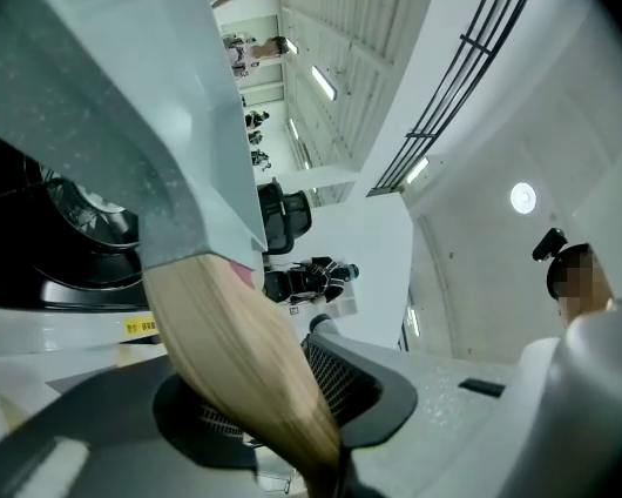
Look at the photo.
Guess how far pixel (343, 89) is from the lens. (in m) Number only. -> 2.666
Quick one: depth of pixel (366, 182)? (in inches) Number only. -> 122.3
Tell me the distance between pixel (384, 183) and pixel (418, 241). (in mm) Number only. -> 3065
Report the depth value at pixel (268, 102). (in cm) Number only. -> 510.4
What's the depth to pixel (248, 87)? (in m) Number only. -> 4.335
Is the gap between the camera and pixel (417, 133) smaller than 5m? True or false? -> True
